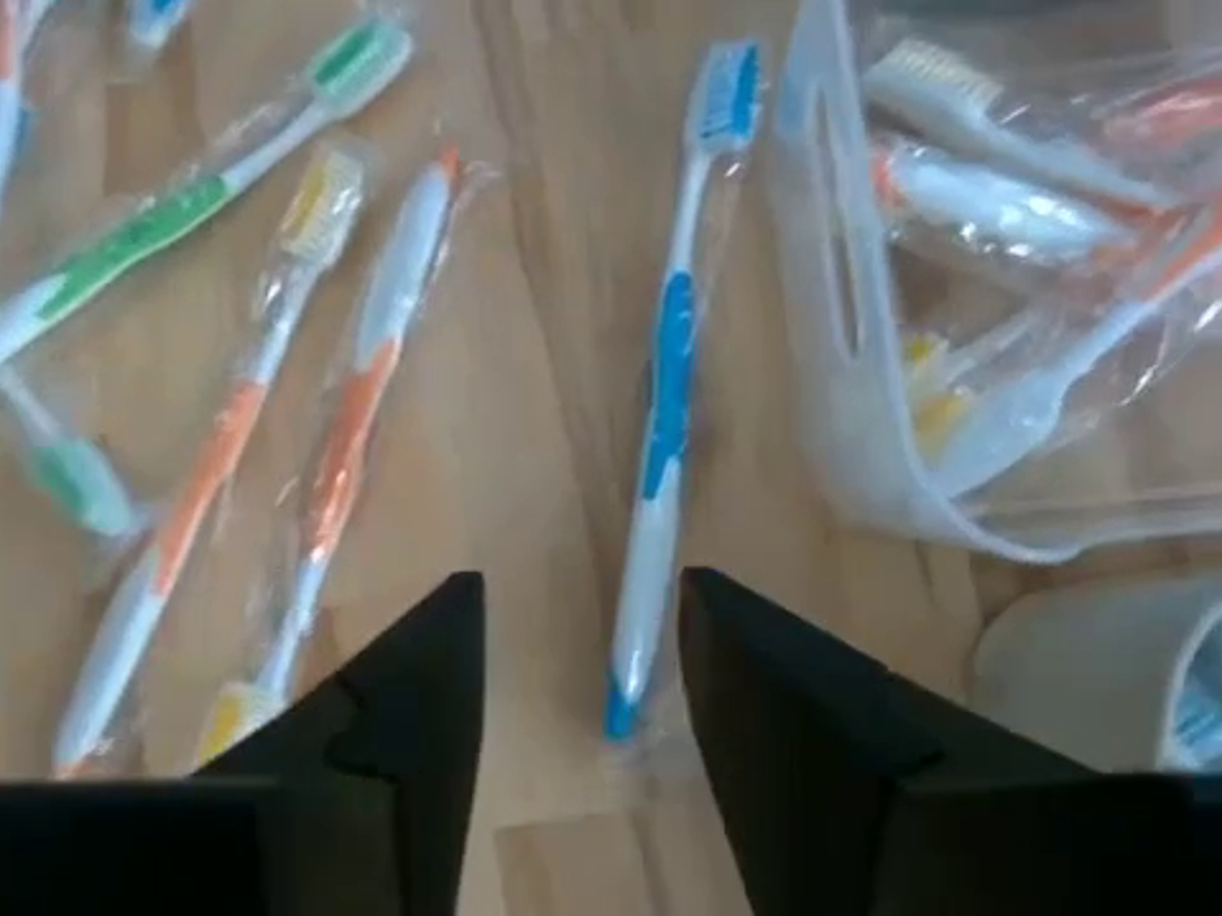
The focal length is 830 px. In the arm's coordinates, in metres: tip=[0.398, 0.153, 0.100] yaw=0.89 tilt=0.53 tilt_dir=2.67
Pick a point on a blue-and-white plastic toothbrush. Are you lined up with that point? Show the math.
Blue-and-white plastic toothbrush: at (667, 404)
Spot straight below the gripper: (607, 593)
Gap right in the image ~ 0.016 m
Gap up in the image ~ 0.049 m
Image right, in the arm's axes = (cos(yaw), sin(yaw)) = (cos(0.89), sin(0.89)) = (0.629, 0.777)
Image up, in the arm's axes = (-sin(yaw), cos(yaw)) = (-0.777, 0.629)
Move = gap right * image right + gap up * image up = 0.016 * (0.629, 0.777) + 0.049 * (-0.777, 0.629) = (-0.028, 0.043) m
New position = tip + move = (0.398, 0.153) + (-0.028, 0.043) = (0.370, 0.196) m
Distance to move = sqrt((-0.028)**2 + 0.043**2) = 0.051 m
Lined up (within 0.02 m)? 0.051 >= 0.02, so no
